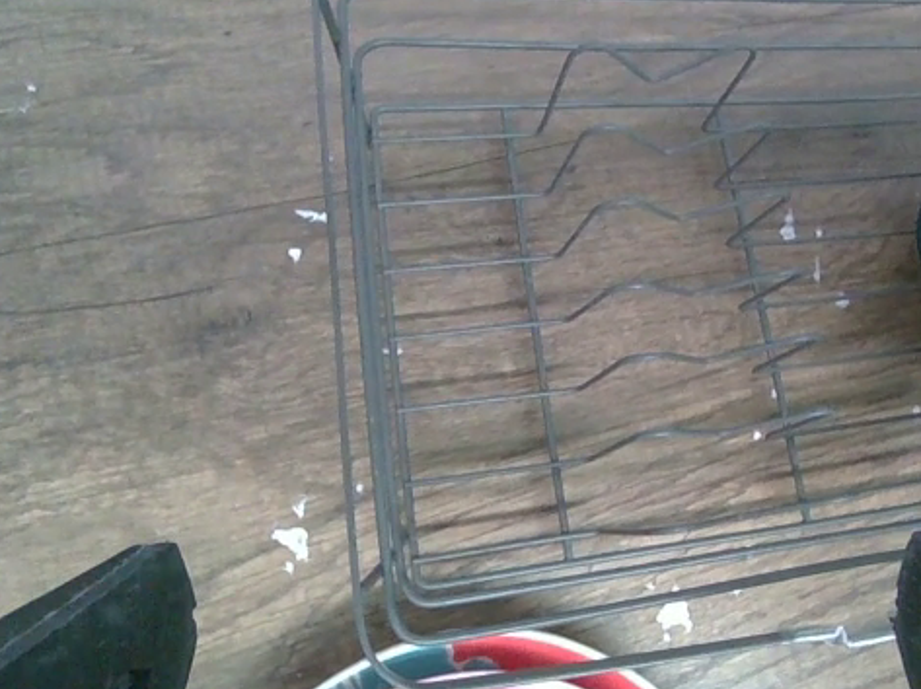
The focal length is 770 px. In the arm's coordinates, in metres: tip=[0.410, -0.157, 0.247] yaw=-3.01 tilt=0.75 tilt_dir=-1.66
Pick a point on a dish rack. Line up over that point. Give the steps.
Dish rack: at (532, 283)
Where the gripper would land: (430, 551)
Gap right in the image: about 0.043 m
Gap up in the image: about 0.118 m
Image right, in the arm's axes = (cos(yaw), sin(yaw)) = (cos(-3.01), sin(-3.01)) = (-0.991, -0.131)
Image up, in the arm's axes = (-sin(yaw), cos(yaw)) = (0.131, -0.991)
Move = gap right * image right + gap up * image up = 0.043 * (-0.991, -0.131) + 0.118 * (0.131, -0.991) = (-0.027, -0.123) m
New position = tip + move = (0.410, -0.157) + (-0.027, -0.123) = (0.383, -0.280) m
Length of the move = sqrt((-0.027)^2 + (-0.123)^2) = 0.126 m
Lined up before moving (within 0.02 m)? 0.126 >= 0.02, so no
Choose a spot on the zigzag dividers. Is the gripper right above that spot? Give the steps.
Zigzag dividers: at (674, 217)
Where the gripper would land: (430, 551)
Gap right in the image: about 0.115 m
Gap up in the image: about 0.156 m
Image right, in the arm's axes = (cos(yaw), sin(yaw)) = (cos(-3.01), sin(-3.01)) = (-0.991, -0.131)
Image up, in the arm's axes = (-sin(yaw), cos(yaw)) = (0.131, -0.991)
Move = gap right * image right + gap up * image up = 0.115 * (-0.991, -0.131) + 0.156 * (0.131, -0.991) = (-0.094, -0.170) m
New position = tip + move = (0.410, -0.157) + (-0.094, -0.170) = (0.316, -0.327) m
Length of the move = sqrt((-0.094)^2 + (-0.170)^2) = 0.194 m
Lined up (within 0.02 m)? 0.194 >= 0.02, so no
